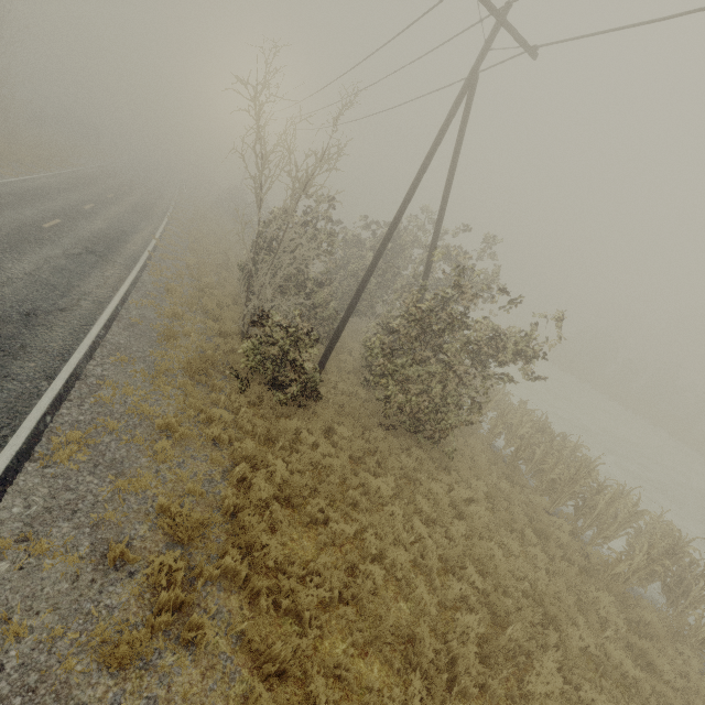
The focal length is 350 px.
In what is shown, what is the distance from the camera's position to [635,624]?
862cm

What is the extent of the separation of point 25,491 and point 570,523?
13232mm

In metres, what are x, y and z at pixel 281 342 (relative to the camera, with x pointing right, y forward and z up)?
(-1.92, 9.55, 0.28)

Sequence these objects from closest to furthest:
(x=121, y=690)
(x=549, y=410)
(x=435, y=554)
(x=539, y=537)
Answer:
(x=121, y=690) < (x=435, y=554) < (x=539, y=537) < (x=549, y=410)

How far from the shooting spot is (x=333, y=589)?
19.7 feet

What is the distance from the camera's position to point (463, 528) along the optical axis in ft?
27.9

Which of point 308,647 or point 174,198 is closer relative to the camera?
point 308,647

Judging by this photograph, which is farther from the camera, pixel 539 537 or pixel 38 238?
pixel 38 238

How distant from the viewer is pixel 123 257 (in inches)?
610

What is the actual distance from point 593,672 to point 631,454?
2052cm

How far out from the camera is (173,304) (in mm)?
13719

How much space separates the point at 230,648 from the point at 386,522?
147 inches

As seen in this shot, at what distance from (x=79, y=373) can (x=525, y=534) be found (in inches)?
469

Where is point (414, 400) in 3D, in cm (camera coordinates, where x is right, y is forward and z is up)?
(171, 968, -132)

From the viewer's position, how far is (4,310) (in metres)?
8.77

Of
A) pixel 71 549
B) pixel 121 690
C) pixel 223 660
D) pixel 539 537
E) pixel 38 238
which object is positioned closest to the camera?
pixel 121 690

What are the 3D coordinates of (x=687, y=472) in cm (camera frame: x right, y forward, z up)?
(2339, 2458, -833)

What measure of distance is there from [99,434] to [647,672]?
12279 mm

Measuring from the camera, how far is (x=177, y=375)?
962cm
